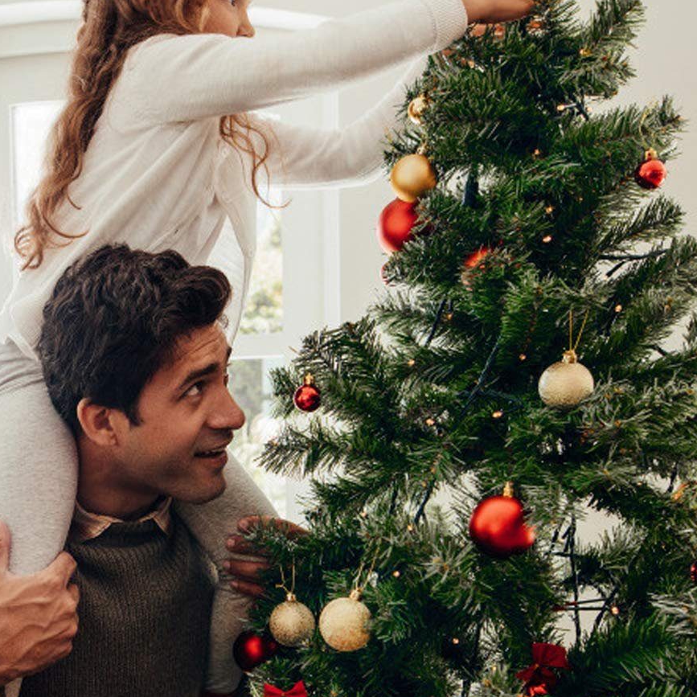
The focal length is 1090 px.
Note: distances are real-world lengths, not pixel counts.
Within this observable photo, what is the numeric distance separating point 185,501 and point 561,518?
558 millimetres

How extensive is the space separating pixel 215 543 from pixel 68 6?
1.36 meters

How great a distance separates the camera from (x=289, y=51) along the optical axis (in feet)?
4.24

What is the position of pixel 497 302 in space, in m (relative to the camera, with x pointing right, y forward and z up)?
(0.14, 1.05, 0.04)

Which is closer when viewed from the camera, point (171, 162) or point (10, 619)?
point (10, 619)

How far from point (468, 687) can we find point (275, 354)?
129 cm

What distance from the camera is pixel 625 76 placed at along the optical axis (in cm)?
117

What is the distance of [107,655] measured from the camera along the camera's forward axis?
135cm

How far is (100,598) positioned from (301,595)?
0.32 m

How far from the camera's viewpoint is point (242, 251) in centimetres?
158

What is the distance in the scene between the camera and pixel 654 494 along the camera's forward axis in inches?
40.1

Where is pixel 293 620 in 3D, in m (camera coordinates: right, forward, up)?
(-0.06, 1.13, -0.29)

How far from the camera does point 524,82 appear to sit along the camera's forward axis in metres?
1.15

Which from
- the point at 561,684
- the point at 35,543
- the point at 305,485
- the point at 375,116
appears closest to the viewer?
the point at 561,684

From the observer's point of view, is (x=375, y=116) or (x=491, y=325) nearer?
(x=491, y=325)

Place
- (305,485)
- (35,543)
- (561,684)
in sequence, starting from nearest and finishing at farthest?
1. (561,684)
2. (35,543)
3. (305,485)

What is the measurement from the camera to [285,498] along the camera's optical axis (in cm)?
232

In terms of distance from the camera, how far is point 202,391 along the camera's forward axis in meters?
1.33

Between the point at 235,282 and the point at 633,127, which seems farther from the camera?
the point at 235,282

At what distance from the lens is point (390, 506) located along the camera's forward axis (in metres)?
1.08

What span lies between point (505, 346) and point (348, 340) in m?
0.19

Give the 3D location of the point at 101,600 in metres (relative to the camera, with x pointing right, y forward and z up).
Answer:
(-0.31, 1.36, -0.32)

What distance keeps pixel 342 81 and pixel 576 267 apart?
394 millimetres
